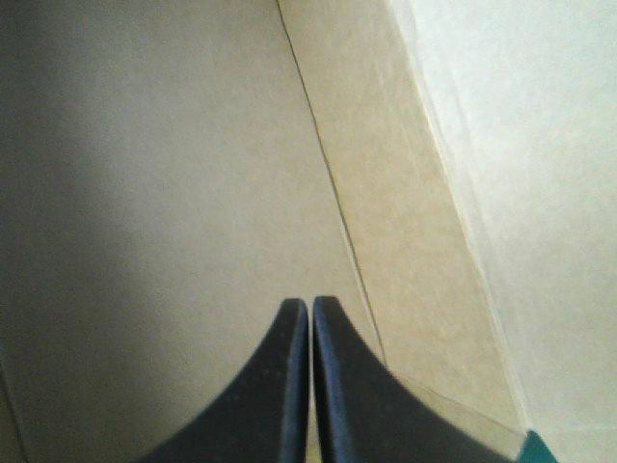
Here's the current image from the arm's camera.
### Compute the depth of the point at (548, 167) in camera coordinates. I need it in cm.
approximately 19.2 cm

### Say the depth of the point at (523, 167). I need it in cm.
approximately 19.8 cm

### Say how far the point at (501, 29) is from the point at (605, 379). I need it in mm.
approximately 150 mm

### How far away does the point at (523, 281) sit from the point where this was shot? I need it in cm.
approximately 21.1 cm

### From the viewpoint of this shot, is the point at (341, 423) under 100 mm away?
yes

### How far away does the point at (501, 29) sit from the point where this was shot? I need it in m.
approximately 0.190 m

